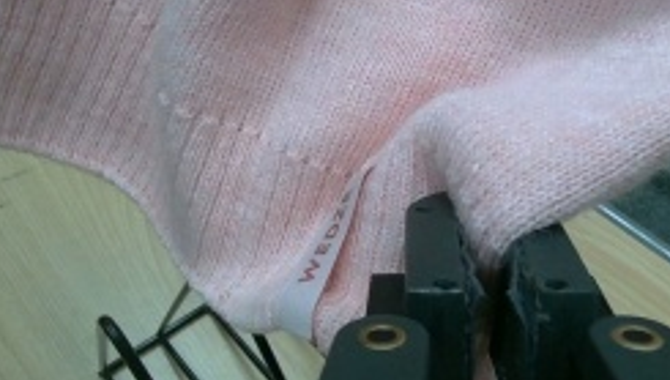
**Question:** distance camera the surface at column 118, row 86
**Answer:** 157 millimeters

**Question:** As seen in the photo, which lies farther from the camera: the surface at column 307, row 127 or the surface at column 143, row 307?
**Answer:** The surface at column 143, row 307

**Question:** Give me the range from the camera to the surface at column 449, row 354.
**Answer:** 78 millimeters

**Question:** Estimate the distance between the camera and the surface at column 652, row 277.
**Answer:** 375 millimeters

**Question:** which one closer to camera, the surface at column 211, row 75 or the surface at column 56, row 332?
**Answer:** The surface at column 211, row 75

